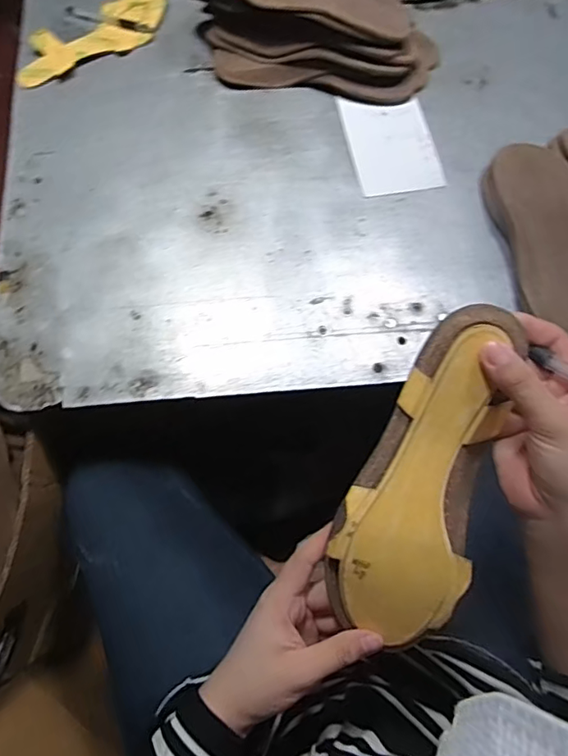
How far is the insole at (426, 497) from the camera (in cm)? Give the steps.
Endpoints: (476, 305), (389, 647)
Actual size ~ 23.1 cm
Size in the image = sqrt((476 - 389)**2 + (647 - 305)**2) = 353 px
Focal length ~ 520 px
Depth = focal length * actual size / size in the image = 520 * 23.1 / 353 = 34.0 cm
